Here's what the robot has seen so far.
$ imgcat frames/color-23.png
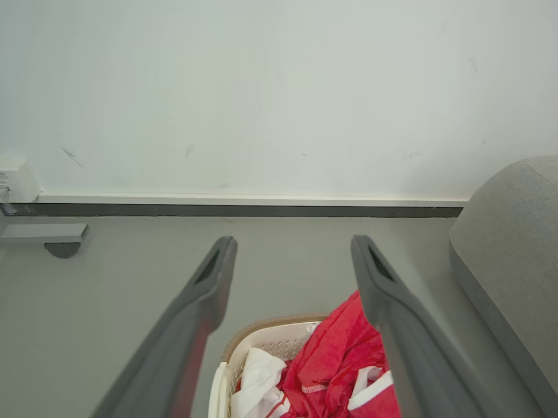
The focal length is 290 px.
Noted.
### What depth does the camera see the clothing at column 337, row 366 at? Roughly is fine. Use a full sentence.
As far as I can tell, the clothing at column 337, row 366 is 0.36 metres from the camera.

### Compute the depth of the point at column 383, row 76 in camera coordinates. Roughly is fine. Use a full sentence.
The distance from the camera to the point at column 383, row 76 is 0.61 metres.

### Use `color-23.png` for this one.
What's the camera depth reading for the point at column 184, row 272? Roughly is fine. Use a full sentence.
The point at column 184, row 272 is at a depth of 0.64 metres.

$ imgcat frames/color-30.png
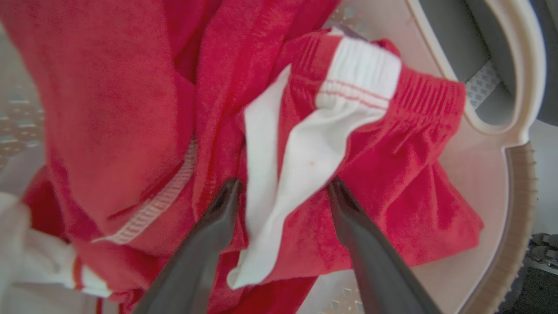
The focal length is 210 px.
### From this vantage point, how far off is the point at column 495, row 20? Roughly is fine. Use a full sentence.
Looking through the camera, the point at column 495, row 20 is about 0.23 metres away.

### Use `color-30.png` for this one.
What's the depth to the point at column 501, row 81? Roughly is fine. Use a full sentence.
The estimated depth of the point at column 501, row 81 from the camera is 0.27 metres.

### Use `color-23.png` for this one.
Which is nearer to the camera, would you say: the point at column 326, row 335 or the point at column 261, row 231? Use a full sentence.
Checking the point at column 326, row 335 against the point at column 261, row 231, the one with less depth is the point at column 326, row 335.

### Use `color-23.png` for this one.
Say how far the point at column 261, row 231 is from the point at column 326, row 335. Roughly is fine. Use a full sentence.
Measured point to point, the point at column 261, row 231 and the point at column 326, row 335 are 0.42 metres apart.

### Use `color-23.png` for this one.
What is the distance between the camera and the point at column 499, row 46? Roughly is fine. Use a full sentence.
The point at column 499, row 46 sits 0.59 metres from the camera.

